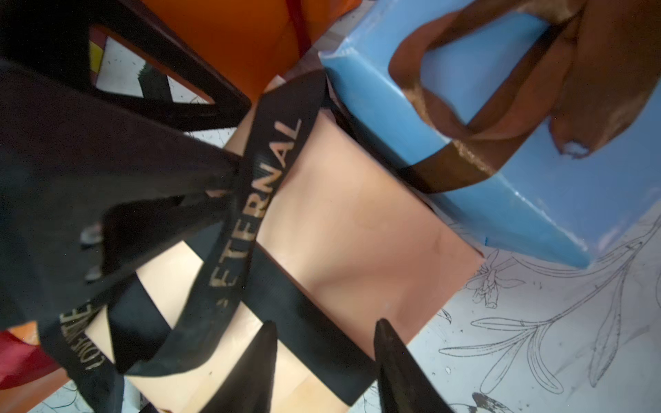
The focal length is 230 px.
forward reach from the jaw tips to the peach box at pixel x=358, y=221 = 3.1 centimetres.
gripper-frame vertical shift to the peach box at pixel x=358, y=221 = Up: 3.2 centimetres.
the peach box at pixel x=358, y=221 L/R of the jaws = Right.
